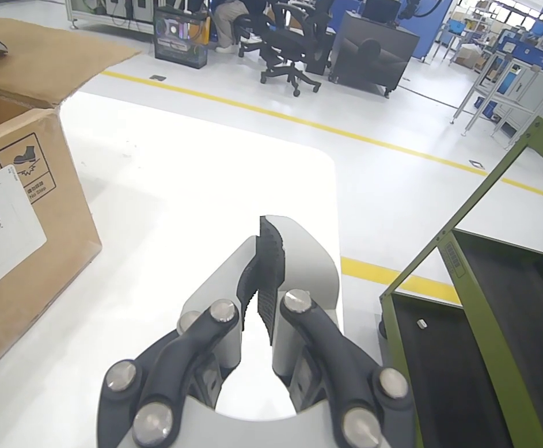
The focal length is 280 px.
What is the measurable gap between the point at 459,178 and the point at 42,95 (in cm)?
255.7

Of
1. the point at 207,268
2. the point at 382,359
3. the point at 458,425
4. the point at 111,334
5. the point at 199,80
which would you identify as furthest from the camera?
the point at 199,80

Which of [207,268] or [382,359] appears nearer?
[207,268]

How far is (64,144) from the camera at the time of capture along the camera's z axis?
0.223 metres

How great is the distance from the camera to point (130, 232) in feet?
1.103

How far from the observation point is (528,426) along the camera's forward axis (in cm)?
41.2

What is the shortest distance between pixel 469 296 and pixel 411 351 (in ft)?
1.033

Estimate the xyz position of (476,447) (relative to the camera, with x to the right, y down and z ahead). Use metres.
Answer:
(0.540, 0.585, 0.664)

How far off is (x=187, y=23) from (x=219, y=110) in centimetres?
110.7

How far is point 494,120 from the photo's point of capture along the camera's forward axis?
3.462 meters

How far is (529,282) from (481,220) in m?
1.287

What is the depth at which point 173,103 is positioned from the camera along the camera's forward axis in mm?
2044

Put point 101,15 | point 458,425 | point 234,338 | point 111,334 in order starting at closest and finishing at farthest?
point 234,338 < point 111,334 < point 458,425 < point 101,15

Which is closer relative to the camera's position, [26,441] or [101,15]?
[26,441]

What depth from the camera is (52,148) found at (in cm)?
21.2

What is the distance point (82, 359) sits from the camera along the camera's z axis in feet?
0.742

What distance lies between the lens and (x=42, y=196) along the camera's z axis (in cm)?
21.4

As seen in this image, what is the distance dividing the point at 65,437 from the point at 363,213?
1.557m

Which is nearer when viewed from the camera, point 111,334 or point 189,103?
point 111,334

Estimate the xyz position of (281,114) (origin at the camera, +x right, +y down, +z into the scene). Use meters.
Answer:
(0.063, -0.877, 2.282)

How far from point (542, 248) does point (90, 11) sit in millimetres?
4717

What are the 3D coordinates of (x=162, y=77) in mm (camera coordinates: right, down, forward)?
(-946, -1243, 2355)

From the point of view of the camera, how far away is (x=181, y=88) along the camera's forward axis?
227.1 cm
